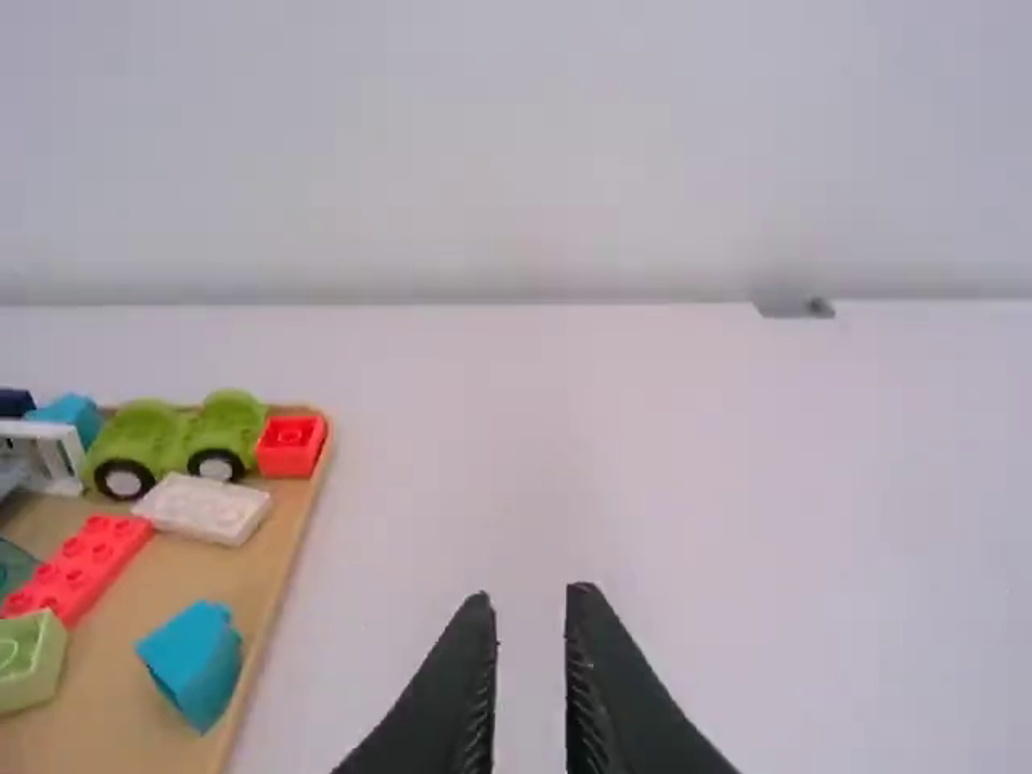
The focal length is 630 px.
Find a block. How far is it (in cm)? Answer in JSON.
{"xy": [191, 657], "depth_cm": 24.2}
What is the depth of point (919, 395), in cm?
44.5
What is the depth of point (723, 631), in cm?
29.2
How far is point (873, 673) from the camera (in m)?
0.275
